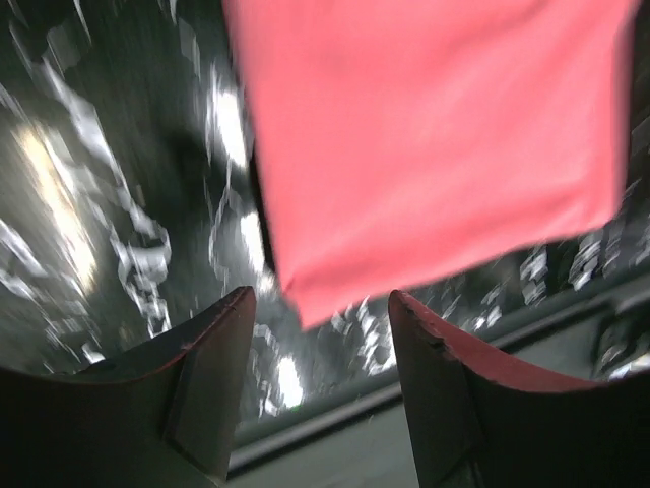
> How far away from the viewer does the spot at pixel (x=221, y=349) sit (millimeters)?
103 mm from the camera.
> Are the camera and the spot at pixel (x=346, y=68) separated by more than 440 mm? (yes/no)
No.
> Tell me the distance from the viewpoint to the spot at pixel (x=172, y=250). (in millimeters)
It's 201 mm away.
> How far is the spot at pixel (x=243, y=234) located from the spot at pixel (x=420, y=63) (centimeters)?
They're about 13.2 cm apart.
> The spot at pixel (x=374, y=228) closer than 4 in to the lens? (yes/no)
No.
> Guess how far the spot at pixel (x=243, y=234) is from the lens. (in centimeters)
Approximately 21.3 cm.
